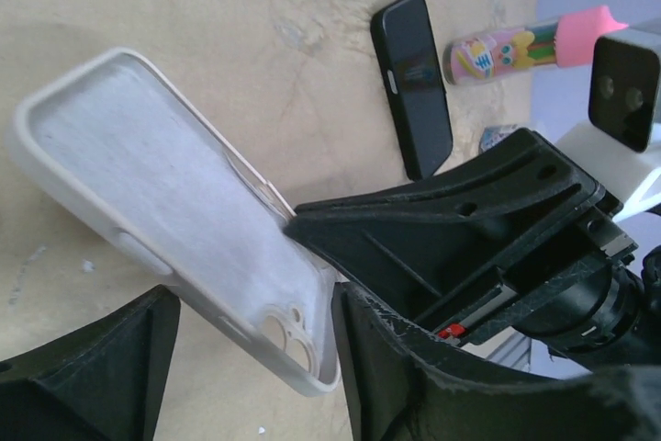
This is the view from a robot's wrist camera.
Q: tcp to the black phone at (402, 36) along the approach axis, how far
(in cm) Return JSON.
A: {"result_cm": 24.0}
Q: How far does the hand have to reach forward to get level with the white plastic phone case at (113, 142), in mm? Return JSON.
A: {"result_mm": 29}
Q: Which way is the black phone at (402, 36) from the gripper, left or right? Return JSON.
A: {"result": "right"}
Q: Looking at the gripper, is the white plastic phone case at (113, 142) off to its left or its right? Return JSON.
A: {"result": "left"}
